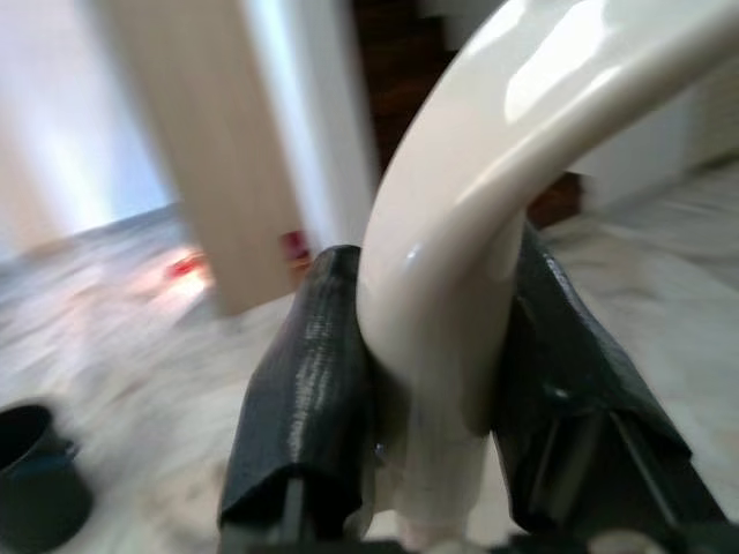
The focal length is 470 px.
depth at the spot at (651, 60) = 2.7 inches
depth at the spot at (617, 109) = 2.9 inches
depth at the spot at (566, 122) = 3.0 inches
